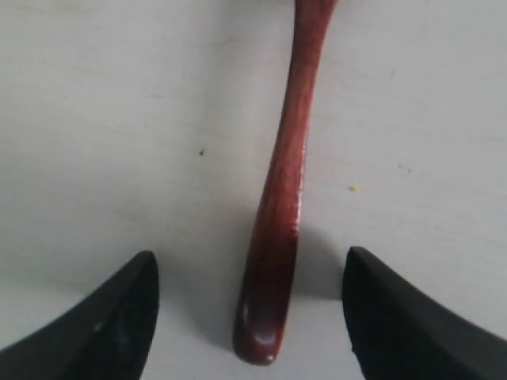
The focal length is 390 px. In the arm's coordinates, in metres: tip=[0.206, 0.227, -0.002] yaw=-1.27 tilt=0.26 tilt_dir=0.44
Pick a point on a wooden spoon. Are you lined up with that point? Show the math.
Wooden spoon: pixel (264, 296)
Where the gripper would land: (250, 276)
Gap right in the image ≈ 0.004 m
Gap up in the image ≈ -0.004 m
Image right, in the arm's axes = (cos(yaw), sin(yaw)) = (cos(-1.27), sin(-1.27)) = (0.296, -0.955)
Image up, in the arm's axes = (-sin(yaw), cos(yaw)) = (0.955, 0.296)
Move = gap right * image right + gap up * image up = 0.004 * (0.296, -0.955) + (-0.004) * (0.955, 0.296) = (-0.003, -0.005) m
Target = tip + move = (0.206, 0.227) + (-0.003, -0.005) = (0.203, 0.222) m
Length of the move = sqrt((-0.003)^2 + (-0.005)^2) = 0.006 m
Lined up (within 0.02 m)? 0.006 < 0.02, so yes
